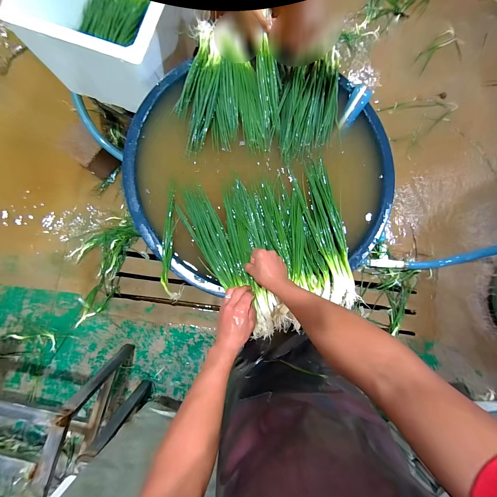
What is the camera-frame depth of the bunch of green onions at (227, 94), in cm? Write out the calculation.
Edge pixels: (216, 22), (216, 148)
Real size parallel to the image plane ≈ 36.2 cm
Size in the image = 148 − 22 = 126 px
Focal length ≈ 230 px
Depth = focal length × real size / size in the image = 230 × 36.2 / 126 = 66.1 cm
